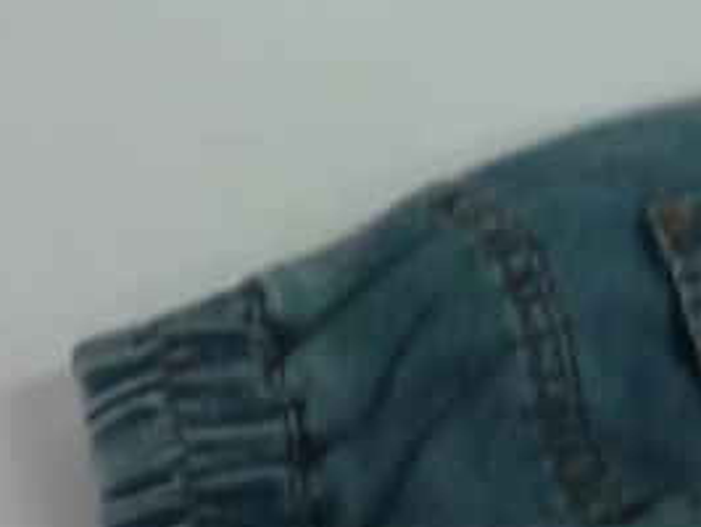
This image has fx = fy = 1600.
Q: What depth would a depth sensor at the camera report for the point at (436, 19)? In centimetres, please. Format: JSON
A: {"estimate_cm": 41.5}
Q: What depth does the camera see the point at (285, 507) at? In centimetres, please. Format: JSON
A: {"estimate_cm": 30.8}
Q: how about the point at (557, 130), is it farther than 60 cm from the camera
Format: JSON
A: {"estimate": false}
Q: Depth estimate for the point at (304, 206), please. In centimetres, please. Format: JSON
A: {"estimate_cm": 37.5}
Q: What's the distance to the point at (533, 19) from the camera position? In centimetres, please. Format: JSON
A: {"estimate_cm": 41.7}
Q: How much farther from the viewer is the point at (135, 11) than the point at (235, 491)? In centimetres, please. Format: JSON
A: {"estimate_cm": 10.1}
